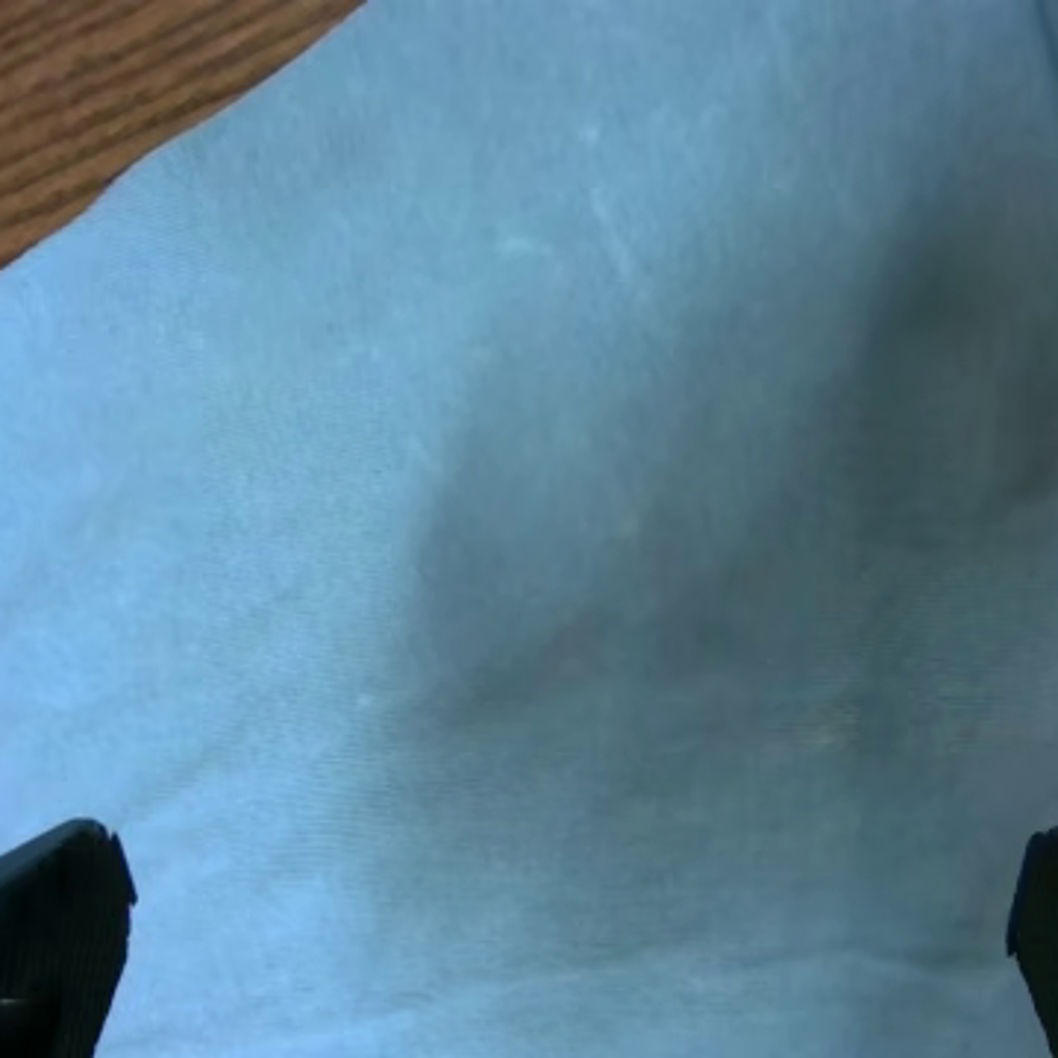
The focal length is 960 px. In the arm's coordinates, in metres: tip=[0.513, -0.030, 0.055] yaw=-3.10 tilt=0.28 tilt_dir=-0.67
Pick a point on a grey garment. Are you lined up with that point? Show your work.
Grey garment: pixel (615, 509)
Going straight down, the gripper lands at: (650, 660)
Error right in the image ≈ -0.006 m
Error up in the image ≈ 0.024 m
Image right, in the arm's axes = (cos(yaw), sin(yaw)) = (cos(-3.10), sin(-3.10)) = (-0.999, -0.042)
Image up, in the arm's axes = (-sin(yaw), cos(yaw)) = (0.042, -0.999)
Move = error right · image right + error up · image up = -0.006 · (-0.999, -0.042) + 0.024 · (0.042, -0.999) = (0.007, -0.024) m
Goal = tip + move = (0.513, -0.030) + (0.007, -0.024) = (0.520, -0.054) m
Length of the move = √(0.007² + (-0.024)²) = 0.025 m
Lined up (within 0.02 m)? 0.025 ≥ 0.02, so no
